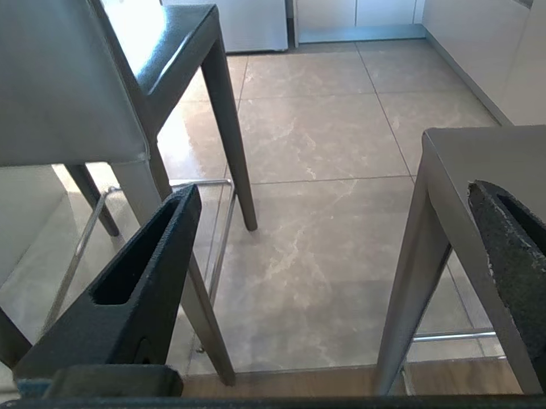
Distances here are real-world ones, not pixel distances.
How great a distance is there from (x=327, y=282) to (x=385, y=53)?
55.83 inches

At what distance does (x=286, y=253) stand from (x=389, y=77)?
1104mm

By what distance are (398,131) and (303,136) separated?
1.155 ft

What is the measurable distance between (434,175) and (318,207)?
2.550ft

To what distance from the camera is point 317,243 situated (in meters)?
0.966

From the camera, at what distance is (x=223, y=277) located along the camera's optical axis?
920mm

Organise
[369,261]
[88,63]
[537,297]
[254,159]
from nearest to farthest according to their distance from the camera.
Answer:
1. [537,297]
2. [88,63]
3. [369,261]
4. [254,159]

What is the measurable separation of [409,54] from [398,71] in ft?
0.672

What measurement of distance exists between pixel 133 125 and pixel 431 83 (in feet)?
5.021

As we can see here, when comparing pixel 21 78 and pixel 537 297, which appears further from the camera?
pixel 21 78

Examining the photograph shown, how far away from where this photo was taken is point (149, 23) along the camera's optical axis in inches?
22.89

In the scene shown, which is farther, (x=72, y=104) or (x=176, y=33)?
(x=176, y=33)

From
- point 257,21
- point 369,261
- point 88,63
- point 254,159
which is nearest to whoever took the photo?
point 88,63

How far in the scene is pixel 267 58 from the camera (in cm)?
189.1

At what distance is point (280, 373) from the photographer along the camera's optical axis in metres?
0.729

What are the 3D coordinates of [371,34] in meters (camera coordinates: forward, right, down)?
(1.955, 0.533, -0.922)

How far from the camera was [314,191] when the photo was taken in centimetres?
111.8

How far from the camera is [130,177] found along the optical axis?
403 millimetres

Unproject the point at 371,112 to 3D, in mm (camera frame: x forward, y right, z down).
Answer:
(1425, 390, -361)

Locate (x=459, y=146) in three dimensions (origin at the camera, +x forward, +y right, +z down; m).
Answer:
(0.279, 0.148, -0.046)

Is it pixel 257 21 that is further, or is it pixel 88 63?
pixel 257 21

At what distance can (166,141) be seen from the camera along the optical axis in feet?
4.638

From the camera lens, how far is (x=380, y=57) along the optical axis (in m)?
1.799
